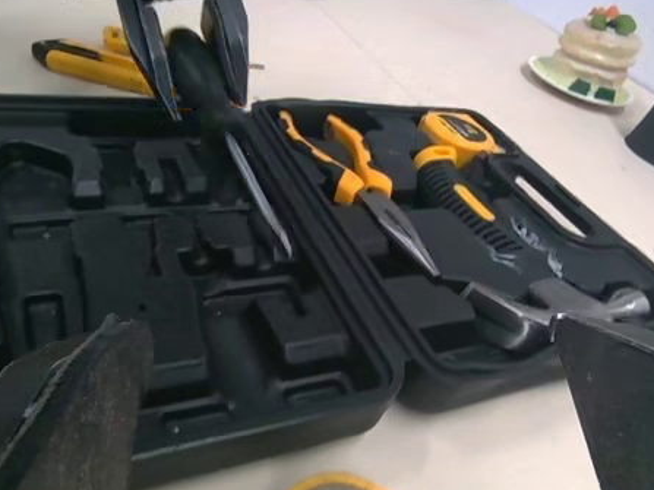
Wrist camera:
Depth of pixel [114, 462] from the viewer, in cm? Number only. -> 7.8
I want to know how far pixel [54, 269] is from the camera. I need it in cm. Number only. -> 23.8
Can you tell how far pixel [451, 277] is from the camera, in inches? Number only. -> 10.9
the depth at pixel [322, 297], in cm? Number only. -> 24.8
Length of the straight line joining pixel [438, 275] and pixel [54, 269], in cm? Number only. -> 17.0
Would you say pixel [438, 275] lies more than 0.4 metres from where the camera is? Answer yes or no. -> No
